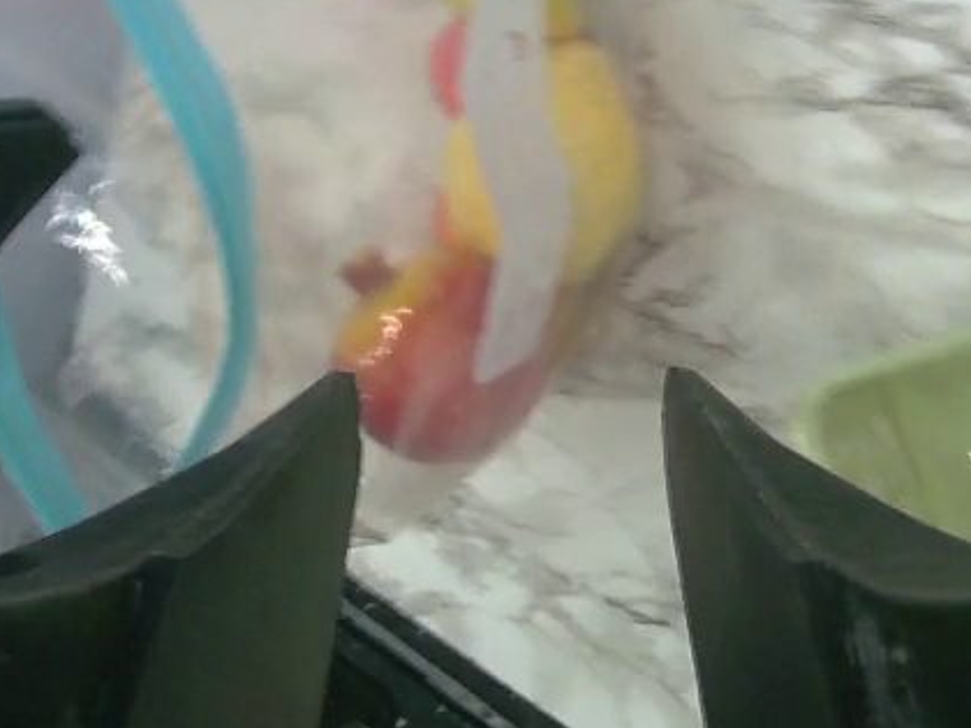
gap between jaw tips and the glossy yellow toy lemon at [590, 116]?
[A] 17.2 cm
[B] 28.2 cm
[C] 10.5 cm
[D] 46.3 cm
A
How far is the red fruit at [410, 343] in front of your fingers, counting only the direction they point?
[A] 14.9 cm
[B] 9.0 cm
B
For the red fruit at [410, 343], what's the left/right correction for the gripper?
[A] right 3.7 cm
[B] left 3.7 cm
B
